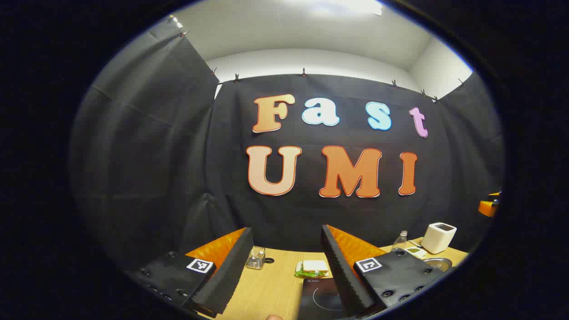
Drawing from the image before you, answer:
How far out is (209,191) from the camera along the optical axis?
834mm

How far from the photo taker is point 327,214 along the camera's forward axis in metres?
0.743

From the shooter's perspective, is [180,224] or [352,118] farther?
[352,118]

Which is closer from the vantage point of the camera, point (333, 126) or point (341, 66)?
point (333, 126)

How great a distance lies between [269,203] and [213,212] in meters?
0.384

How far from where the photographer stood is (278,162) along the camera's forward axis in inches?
33.94

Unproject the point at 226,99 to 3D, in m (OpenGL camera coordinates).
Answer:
(-0.479, 0.567, -1.042)

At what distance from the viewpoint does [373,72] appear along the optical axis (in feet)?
3.754

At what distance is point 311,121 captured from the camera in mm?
910

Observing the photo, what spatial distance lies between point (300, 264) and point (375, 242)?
1.732 ft

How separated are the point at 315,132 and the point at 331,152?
17.7cm

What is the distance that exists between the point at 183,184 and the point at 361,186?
99.1 cm

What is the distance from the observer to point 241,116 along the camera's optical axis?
3.308ft

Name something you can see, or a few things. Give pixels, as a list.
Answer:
- desk (270, 289)
- bright ceiling light (338, 3)
- white ceiling (311, 28)

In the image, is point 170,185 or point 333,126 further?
point 333,126

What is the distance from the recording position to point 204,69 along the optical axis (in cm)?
78.6

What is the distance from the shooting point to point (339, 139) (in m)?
0.842

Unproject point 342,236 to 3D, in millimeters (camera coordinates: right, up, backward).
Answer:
(54, -80, -109)
